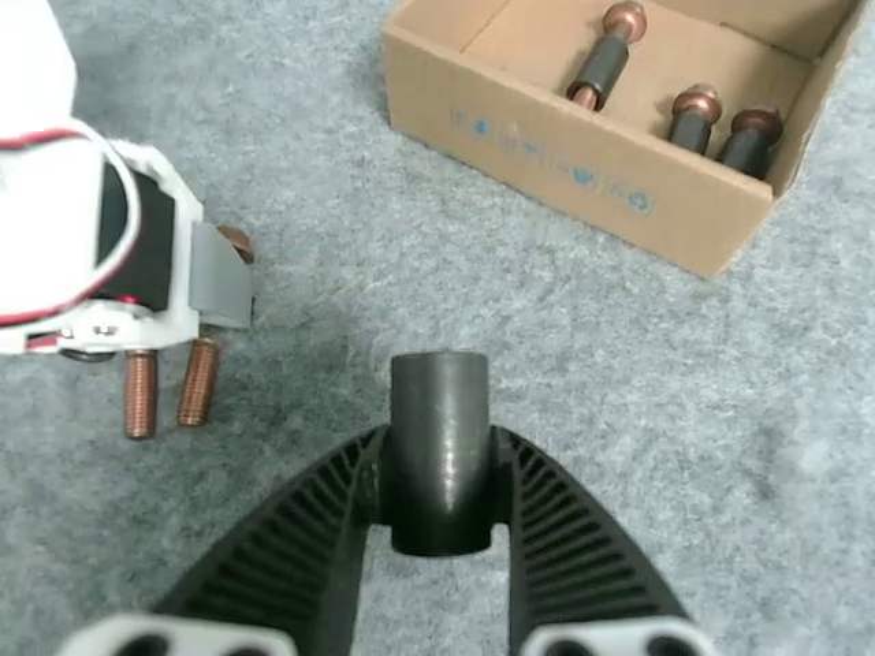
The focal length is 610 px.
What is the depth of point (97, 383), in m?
0.212
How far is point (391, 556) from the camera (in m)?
0.188
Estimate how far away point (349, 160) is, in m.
0.261
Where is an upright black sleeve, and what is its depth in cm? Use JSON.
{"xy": [438, 451], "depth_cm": 11.0}
